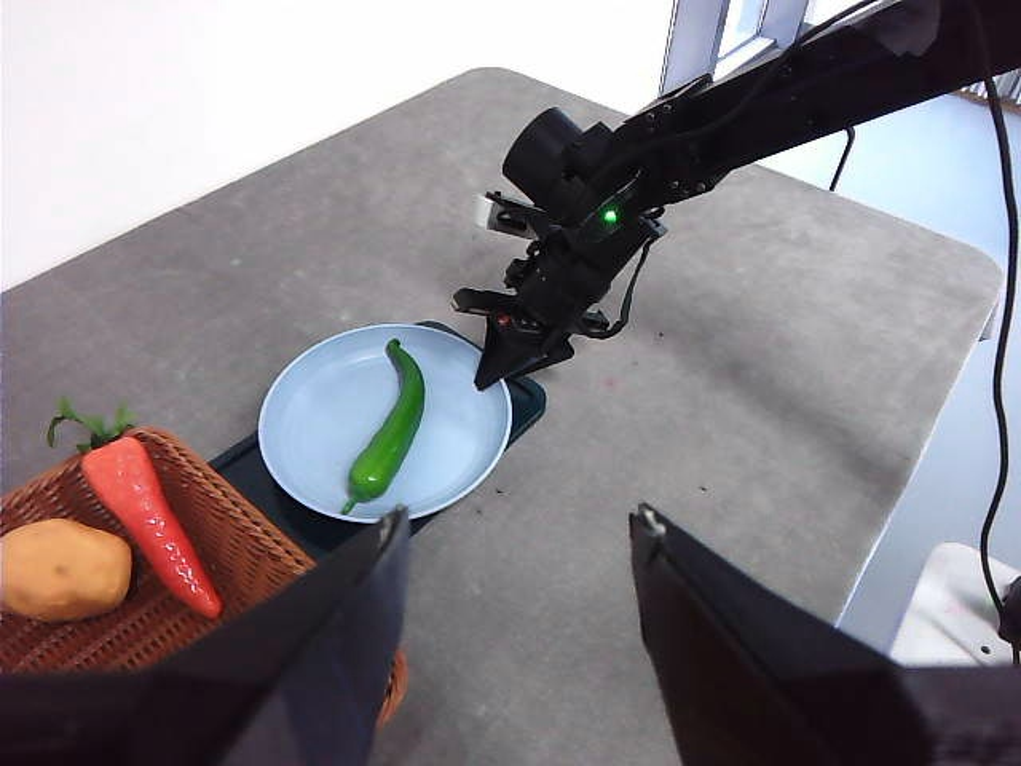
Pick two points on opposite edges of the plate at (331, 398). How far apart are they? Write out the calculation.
Actual span ≈ 20.1 cm
Opposite edges: (258, 436), (510, 409)
Span in pixels = √((510 - 258)² + (436 - 409)²) = 253 px
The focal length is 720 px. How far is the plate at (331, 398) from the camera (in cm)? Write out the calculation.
Depth = focal length × actual span / span in pixels = 720 × 20.1 / 253 = 57.2 cm
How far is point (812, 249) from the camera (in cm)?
81.1
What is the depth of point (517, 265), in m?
0.57
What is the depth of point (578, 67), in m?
1.35
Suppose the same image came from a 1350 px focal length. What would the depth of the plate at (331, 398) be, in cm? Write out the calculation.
Depth = focal length × actual span / span in pixels = 1350 × 20.1 / 253 = 107.3 cm
